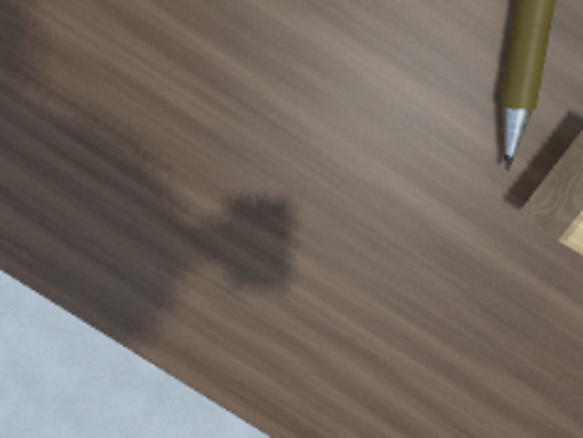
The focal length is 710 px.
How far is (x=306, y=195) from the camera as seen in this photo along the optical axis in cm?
22.1

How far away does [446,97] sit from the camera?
0.215m

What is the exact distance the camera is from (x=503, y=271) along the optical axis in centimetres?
23.2

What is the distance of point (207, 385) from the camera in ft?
0.784

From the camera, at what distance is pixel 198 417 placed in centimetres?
102.5

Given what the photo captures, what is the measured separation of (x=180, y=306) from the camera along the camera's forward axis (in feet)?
0.754

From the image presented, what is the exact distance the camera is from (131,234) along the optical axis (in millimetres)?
222

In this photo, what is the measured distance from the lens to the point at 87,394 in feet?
3.301

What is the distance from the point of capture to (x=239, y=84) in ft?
0.689
